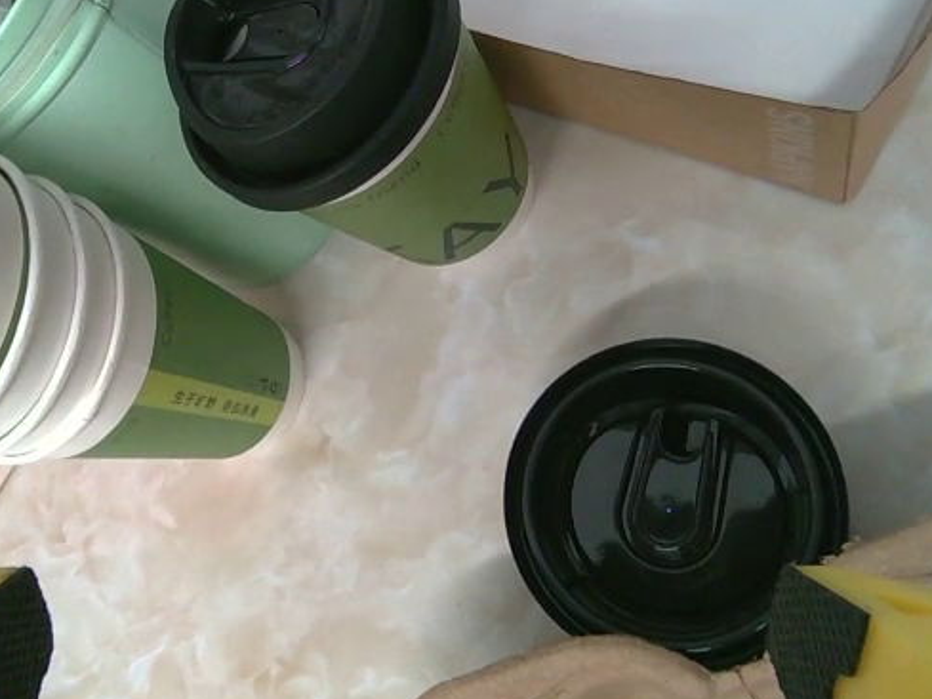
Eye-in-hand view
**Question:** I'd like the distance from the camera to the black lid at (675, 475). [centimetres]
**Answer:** Roughly 21.8 cm

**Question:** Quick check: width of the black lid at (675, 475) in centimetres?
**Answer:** Roughly 8.8 cm

